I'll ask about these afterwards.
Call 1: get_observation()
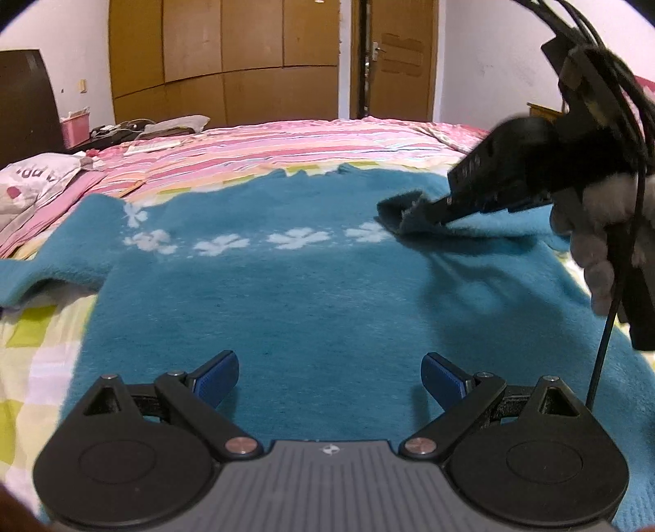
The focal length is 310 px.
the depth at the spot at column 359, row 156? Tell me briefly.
Roughly 0.611 metres.
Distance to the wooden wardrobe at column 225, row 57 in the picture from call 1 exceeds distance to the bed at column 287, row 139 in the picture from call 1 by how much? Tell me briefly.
Close to 0.809 metres.
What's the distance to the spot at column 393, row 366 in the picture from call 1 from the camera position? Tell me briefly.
0.173 metres or so.
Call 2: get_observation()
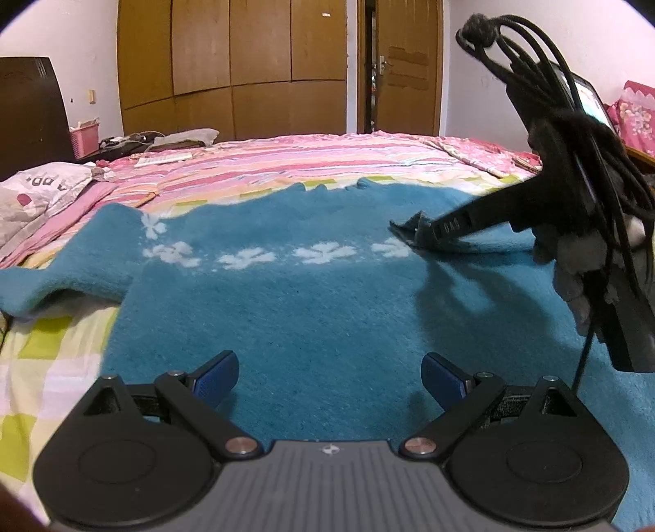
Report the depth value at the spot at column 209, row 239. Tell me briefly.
0.307 metres or so.
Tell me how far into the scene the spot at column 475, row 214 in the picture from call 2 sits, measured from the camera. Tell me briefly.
0.157 metres.
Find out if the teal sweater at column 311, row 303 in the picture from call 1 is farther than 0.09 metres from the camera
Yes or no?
yes
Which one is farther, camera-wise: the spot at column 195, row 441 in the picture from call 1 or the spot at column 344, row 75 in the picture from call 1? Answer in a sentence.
The farther one is the spot at column 344, row 75 in the picture from call 1.
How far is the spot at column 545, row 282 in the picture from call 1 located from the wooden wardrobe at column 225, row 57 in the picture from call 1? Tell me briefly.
Approximately 2.249 metres.
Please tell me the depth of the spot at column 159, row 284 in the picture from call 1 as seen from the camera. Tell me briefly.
Approximately 0.216 metres.
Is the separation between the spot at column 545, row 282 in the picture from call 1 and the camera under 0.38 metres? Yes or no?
yes
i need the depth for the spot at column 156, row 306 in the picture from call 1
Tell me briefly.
Depth: 0.198 metres.
